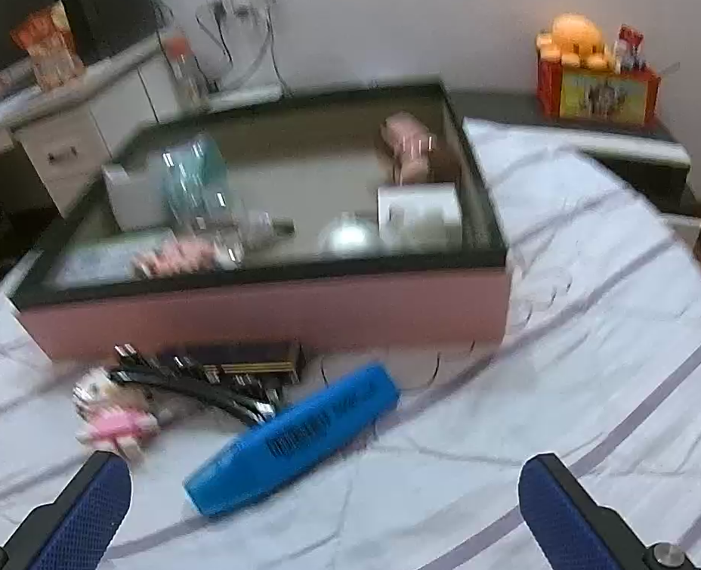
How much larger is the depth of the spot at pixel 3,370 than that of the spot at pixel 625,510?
Looks like 10.5 cm.
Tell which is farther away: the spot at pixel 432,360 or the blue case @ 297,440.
The more distant is the spot at pixel 432,360.
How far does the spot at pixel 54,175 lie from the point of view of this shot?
About 110.4 cm.
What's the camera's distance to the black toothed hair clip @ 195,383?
Looks like 20.7 cm.
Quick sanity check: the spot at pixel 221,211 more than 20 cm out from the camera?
yep
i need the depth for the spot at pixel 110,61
The spot at pixel 110,61 sits about 103.7 cm away.
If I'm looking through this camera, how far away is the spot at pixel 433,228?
Around 21.8 cm.
